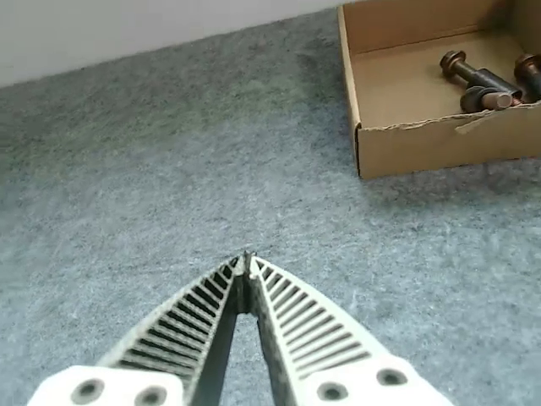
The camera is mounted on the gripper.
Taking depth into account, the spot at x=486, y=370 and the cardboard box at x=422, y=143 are 13.3 cm apart.
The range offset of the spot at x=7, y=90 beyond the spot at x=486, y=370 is 30.7 cm.
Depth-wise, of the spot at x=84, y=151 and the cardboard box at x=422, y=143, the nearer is the cardboard box at x=422, y=143.
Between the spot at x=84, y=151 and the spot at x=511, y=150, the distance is 36.5 cm.
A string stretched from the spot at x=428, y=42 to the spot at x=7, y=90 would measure 50.8 cm.
